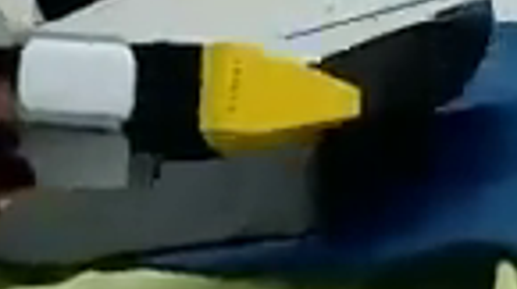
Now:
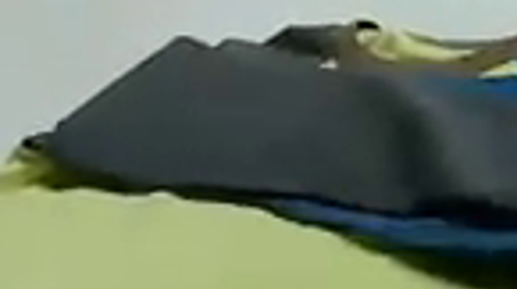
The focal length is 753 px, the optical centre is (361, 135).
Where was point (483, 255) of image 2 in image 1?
[423, 260]
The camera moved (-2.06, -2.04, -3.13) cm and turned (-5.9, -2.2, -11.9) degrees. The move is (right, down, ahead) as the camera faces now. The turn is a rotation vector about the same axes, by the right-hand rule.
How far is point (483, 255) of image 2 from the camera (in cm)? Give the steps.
In image 1: (423, 260)
Lens distortion: small
Without the rotation = (423, 260) rotated by (5.9, 2.2, 11.9) degrees = (432, 195)
Parallax in y = 195 − 255 = -60 px
Pixels from centre = 195 − 135 = 60 px
Depth = (focal length × move down − pixels from centre × move ahead) / parallax = (753 × (-2.04) − 60 × (-3.13)) / (-60) = (-1536.12 − (-187.8)) / (-60) = -1348.32 / (-60) = 22.5 cm
